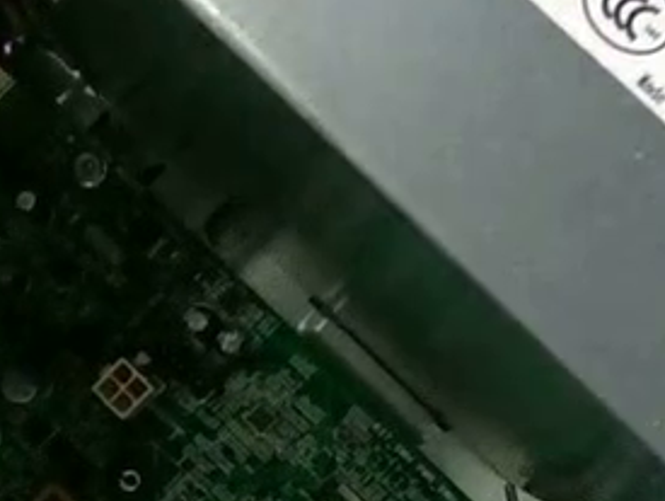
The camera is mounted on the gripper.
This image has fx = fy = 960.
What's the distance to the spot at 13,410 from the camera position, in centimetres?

20.7

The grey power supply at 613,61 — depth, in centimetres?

7.7

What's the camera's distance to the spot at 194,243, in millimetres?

214

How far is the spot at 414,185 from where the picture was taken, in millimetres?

75

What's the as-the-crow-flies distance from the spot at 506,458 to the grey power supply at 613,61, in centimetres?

11.1

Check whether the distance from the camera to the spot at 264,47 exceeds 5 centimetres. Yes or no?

yes

